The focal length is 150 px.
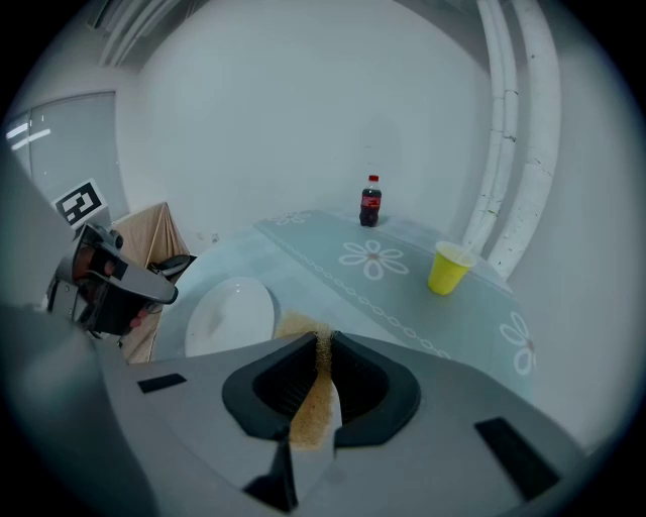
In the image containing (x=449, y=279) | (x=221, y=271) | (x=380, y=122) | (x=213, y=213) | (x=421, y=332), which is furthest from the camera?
(x=213, y=213)

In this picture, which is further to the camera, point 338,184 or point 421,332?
point 338,184

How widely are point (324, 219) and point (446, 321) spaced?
466mm

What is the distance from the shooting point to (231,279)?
24.4 cm

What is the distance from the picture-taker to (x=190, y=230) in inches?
50.12

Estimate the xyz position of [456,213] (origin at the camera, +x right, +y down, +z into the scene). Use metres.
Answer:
(0.700, -0.236, 0.645)

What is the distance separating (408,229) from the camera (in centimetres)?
47.8

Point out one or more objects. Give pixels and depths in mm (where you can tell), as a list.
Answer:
- yellow-brown sponge [310, 404]
- small cola bottle [371, 201]: 434 mm
- white plate [227, 313]: 197 mm
- yellow paper cup [448, 268]: 201 mm

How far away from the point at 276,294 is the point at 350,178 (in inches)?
27.51

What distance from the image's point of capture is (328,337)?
10.0 cm

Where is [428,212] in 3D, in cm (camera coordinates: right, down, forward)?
(54.4, -23.8, 69.4)

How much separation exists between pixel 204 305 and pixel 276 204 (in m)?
0.82

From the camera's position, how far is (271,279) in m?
0.27

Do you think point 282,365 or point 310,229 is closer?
point 282,365

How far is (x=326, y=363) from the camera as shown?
98 mm

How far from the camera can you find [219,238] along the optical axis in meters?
1.20

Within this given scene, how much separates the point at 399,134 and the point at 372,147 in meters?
0.14

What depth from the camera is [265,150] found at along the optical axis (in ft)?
2.42
